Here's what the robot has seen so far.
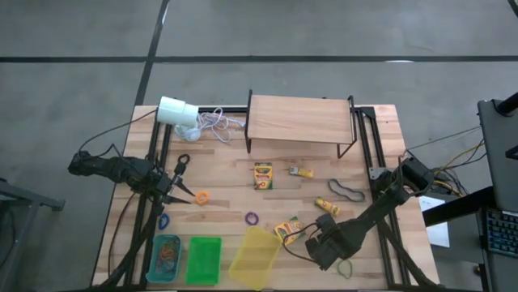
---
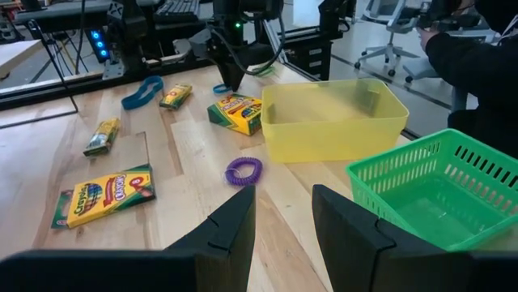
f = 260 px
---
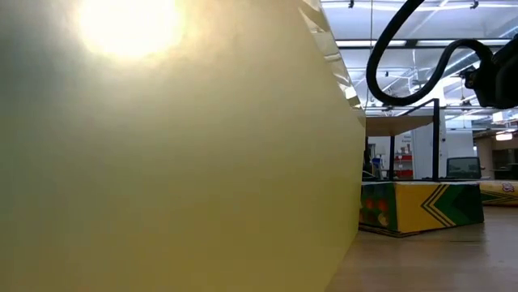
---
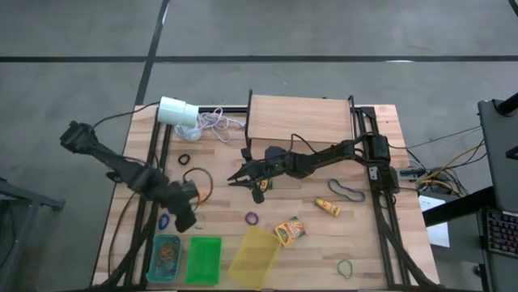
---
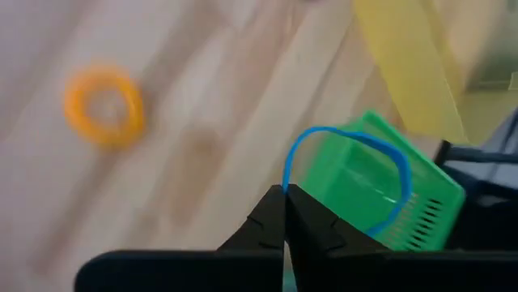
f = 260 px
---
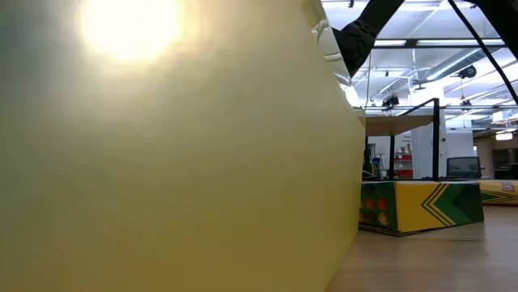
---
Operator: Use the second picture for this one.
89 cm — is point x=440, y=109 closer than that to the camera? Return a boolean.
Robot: false
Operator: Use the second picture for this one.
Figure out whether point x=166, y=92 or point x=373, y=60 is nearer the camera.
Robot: point x=166, y=92
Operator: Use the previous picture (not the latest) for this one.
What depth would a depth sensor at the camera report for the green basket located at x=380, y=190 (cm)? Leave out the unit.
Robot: 29.6
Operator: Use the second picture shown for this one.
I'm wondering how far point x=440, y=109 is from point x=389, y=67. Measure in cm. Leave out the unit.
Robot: 97.5
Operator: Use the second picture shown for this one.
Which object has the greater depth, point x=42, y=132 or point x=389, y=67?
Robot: point x=389, y=67
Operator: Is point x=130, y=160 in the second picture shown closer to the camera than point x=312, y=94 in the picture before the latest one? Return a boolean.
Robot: false
